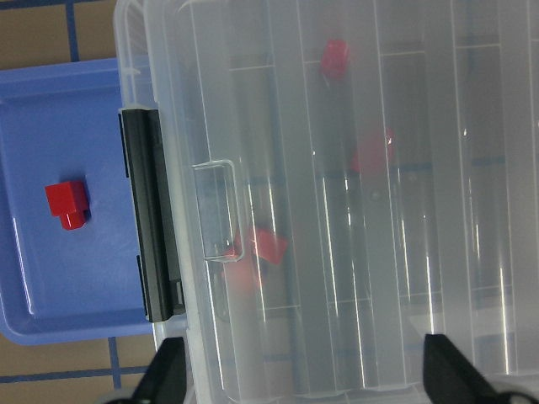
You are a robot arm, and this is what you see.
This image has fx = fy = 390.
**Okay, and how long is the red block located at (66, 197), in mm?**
Around 59 millimetres

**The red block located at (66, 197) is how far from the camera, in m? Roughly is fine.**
Around 0.48 metres

